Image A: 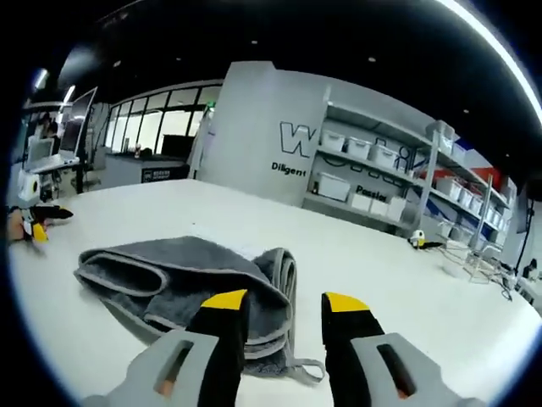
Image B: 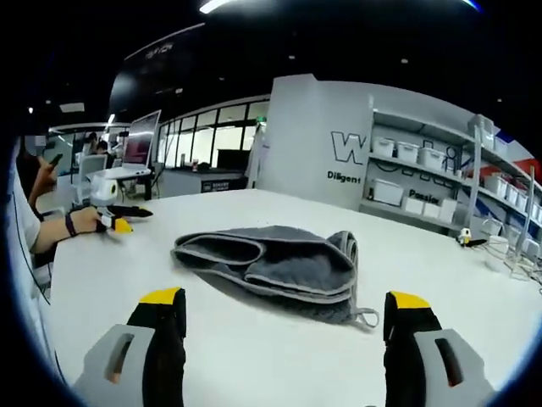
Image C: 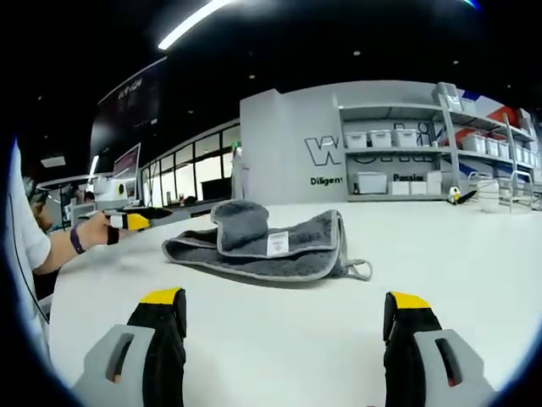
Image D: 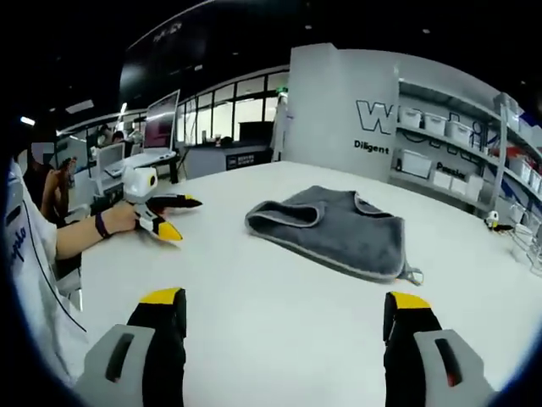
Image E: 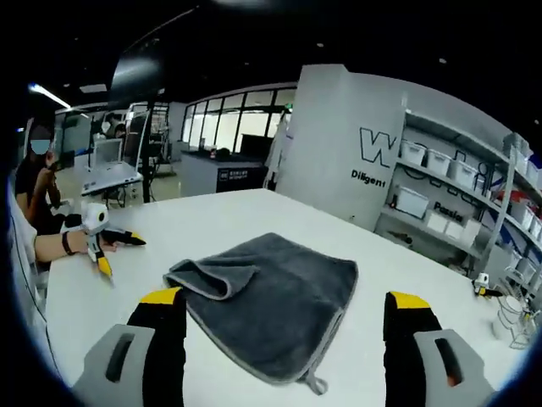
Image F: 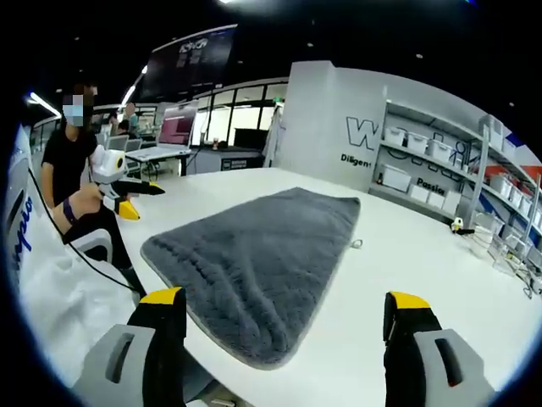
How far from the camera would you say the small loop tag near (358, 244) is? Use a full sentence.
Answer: The small loop tag near (358, 244) is at a depth of 0.43 m.
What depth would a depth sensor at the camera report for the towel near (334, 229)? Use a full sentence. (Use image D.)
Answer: The z-distance from the camera to the towel near (334, 229) is 0.35 m.
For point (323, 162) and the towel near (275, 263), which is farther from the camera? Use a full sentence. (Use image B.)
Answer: When point (323, 162) and the towel near (275, 263) are compared by camera distance, the farther is point (323, 162).
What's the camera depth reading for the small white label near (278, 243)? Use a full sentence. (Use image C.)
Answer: Along the camera's viewing axis, the small white label near (278, 243) is 0.26 m out.
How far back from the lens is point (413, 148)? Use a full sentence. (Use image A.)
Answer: Along the camera's viewing axis, point (413, 148) is 2.13 m out.
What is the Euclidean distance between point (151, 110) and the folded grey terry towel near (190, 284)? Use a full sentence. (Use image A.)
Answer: Point (151, 110) and the folded grey terry towel near (190, 284) are 5.33 m apart.
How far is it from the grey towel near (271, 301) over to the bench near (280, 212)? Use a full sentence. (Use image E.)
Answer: The distance of the grey towel near (271, 301) from the bench near (280, 212) is about 0.55 m.
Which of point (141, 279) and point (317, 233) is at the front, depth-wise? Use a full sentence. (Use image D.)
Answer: Of point (141, 279) and point (317, 233), the shallower in depth is point (141, 279).
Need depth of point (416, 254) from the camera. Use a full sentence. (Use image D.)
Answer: Relative to the camera, point (416, 254) sits at a depth of 0.30 m.
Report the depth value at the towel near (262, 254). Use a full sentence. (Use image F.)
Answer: The camera is separated from the towel near (262, 254) by 0.33 m.
